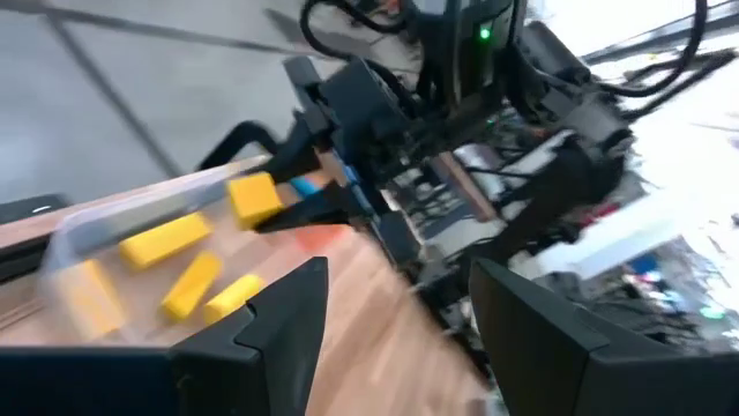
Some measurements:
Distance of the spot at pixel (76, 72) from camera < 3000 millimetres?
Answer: yes
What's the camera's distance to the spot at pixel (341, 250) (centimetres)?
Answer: 62.1 centimetres
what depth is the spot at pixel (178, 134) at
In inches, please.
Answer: 68.8 inches
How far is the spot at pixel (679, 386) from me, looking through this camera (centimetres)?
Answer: 4.3 centimetres
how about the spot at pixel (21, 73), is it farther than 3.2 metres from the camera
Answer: no
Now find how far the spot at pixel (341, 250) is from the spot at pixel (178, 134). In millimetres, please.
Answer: 1478 millimetres
